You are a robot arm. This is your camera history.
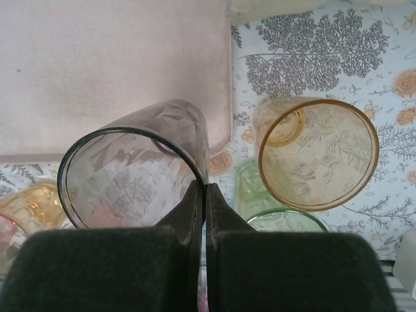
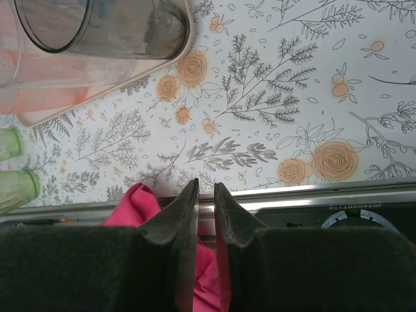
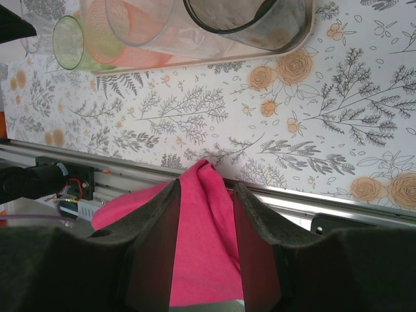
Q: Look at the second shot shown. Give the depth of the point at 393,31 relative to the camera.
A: 204 millimetres
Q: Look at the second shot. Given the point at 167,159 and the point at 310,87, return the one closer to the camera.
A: the point at 310,87
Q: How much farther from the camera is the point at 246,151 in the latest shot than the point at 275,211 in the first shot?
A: 151 millimetres
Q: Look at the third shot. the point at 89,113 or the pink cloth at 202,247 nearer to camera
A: the pink cloth at 202,247
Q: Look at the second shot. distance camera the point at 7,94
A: 285 millimetres
